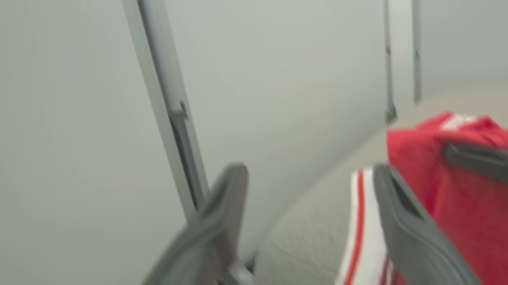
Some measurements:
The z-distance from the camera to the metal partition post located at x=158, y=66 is 65.1 centimeters.
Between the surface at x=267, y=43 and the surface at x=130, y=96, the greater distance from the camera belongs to the surface at x=267, y=43.
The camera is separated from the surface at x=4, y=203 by 49.1 centimeters.
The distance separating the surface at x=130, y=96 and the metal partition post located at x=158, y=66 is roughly 8.2 centimeters.
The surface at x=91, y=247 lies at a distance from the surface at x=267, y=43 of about 56.8 centimeters.
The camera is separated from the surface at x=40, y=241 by 52.3 centimeters.
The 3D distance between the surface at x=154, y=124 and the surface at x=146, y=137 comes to 2.9 centimeters.
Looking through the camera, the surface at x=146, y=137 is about 63.2 centimeters away.
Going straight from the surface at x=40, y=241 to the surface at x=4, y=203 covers 7.4 centimeters.
